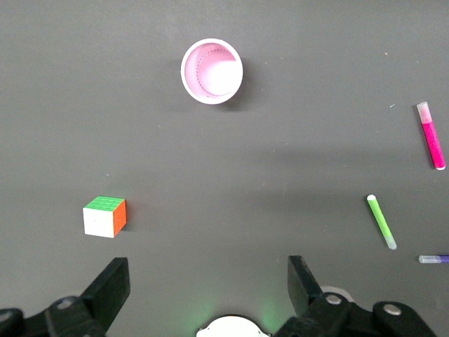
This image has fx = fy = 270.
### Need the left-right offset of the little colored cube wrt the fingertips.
23.1 cm left

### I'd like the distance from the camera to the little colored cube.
53.9 cm

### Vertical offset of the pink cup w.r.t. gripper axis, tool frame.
21.7 cm up

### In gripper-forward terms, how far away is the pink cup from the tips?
32.7 cm

